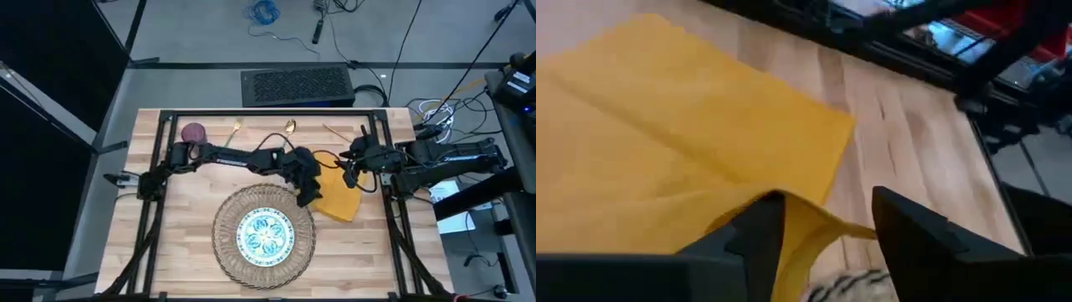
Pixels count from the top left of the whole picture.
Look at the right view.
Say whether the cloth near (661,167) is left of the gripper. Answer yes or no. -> Yes
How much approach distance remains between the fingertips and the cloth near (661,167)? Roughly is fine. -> 8 cm from the fingertips.
